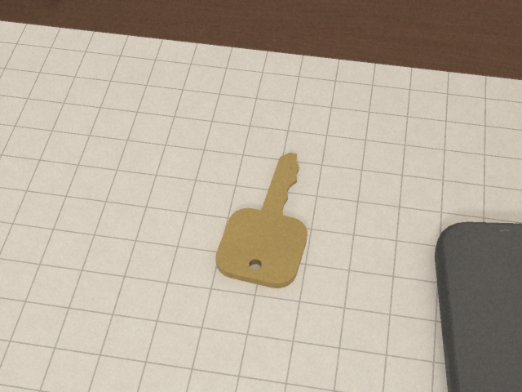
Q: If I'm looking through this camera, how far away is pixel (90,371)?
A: 258 millimeters
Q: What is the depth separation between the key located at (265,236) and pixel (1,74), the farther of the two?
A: 50 millimeters
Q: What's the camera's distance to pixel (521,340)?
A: 255 millimeters
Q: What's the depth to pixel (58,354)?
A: 262 millimeters
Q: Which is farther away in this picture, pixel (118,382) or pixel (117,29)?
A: pixel (117,29)
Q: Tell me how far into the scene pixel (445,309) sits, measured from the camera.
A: 262 millimeters
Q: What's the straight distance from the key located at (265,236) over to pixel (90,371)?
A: 70 millimeters
